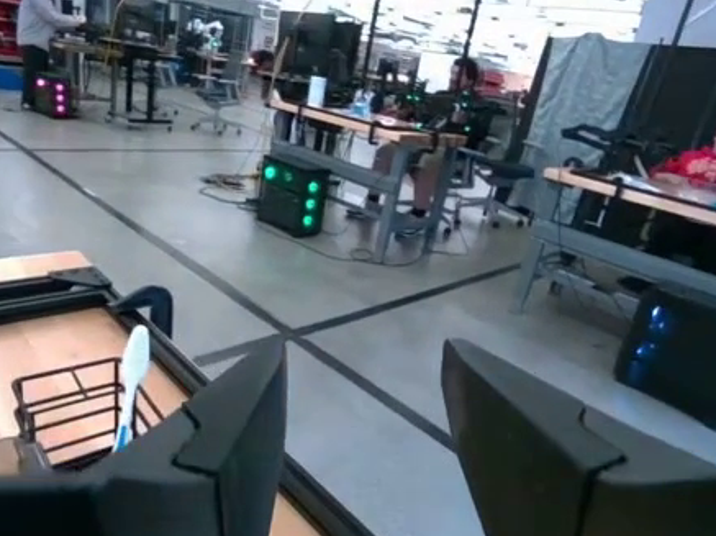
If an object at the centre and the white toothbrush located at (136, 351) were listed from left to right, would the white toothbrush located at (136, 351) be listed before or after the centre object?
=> Before.
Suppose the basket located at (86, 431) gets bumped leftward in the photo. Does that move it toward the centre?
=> No.
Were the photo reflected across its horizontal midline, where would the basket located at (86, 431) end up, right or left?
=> Left.
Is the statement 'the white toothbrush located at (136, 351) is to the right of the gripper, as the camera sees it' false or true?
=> False.
